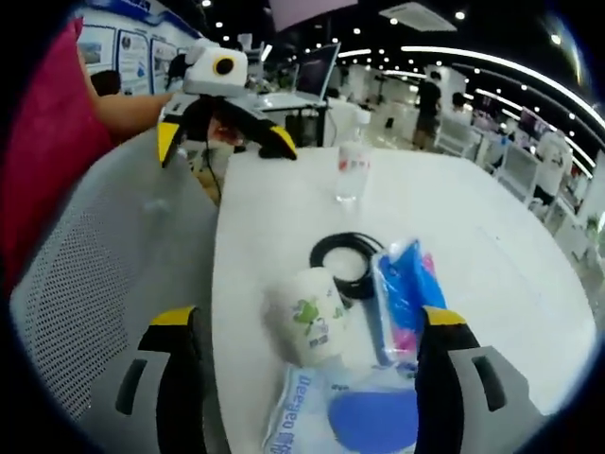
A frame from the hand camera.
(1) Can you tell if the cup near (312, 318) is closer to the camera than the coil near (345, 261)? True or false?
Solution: true
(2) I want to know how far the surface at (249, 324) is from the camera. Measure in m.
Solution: Looking through the camera, the surface at (249, 324) is about 0.196m away.
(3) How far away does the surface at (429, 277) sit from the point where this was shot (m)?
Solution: By my estimate, the surface at (429, 277) is 0.206m from the camera.
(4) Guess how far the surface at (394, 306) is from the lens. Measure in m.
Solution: Along the camera's viewing axis, the surface at (394, 306) is 0.195m out.
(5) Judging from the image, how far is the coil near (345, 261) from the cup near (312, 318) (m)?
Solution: The cup near (312, 318) lies at a distance from the coil near (345, 261) of about 0.135m.
